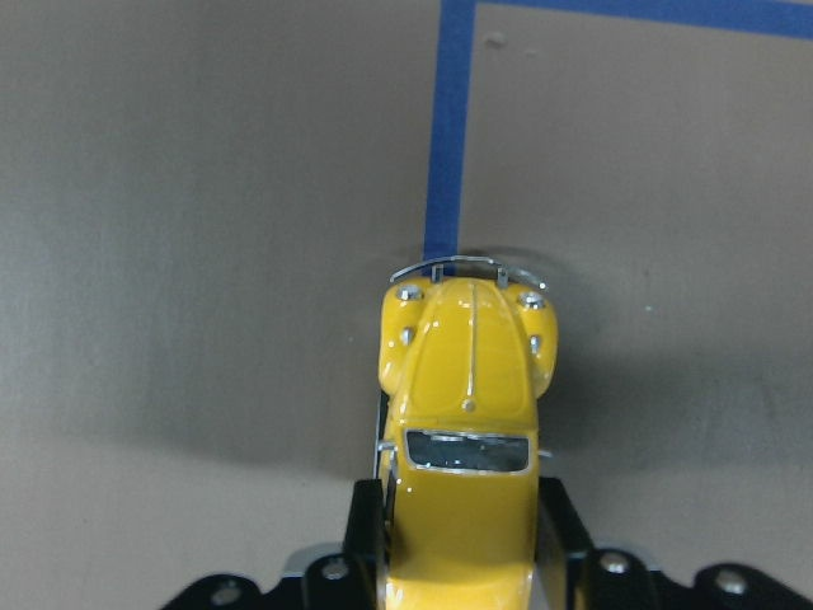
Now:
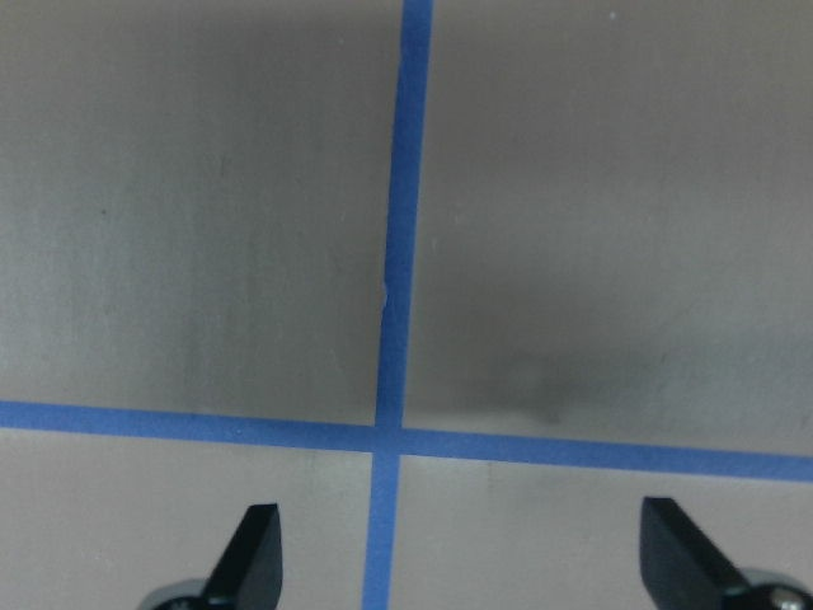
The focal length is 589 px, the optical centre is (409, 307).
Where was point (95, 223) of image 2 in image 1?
[74, 526]
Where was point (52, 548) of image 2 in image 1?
out of view
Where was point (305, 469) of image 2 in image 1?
out of view
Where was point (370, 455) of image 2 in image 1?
out of view
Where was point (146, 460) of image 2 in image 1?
out of view
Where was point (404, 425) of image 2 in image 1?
out of view
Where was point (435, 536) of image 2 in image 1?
out of view
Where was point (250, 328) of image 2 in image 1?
out of view
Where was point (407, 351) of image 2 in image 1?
out of view
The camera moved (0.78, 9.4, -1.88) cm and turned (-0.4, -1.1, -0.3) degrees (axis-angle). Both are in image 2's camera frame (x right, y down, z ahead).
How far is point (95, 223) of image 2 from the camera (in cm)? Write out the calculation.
Same point in image 1: (74, 526)
Lens distortion: small
Corrected for the turn = (74, 526) rotated by (0.4, 1.1, 0.3) degrees = (89, 517)
Parallax in y = 517 − 223 = 294 px
Pixels from centre = 517 − 307 = 210 px
Depth = (focal length × move down − pixels from centre × move ahead) ÷ parallax = (589 × 9.4 − 210 × (-1.88)) ÷ 294 = (5536.6 − (-394.8)) ÷ 294 = 5931.4 ÷ 294 = 20.2 cm
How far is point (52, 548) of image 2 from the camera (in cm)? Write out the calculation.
Same point in image 1: out of view, so can't triangulate
Depth ≈ 21.3 cm
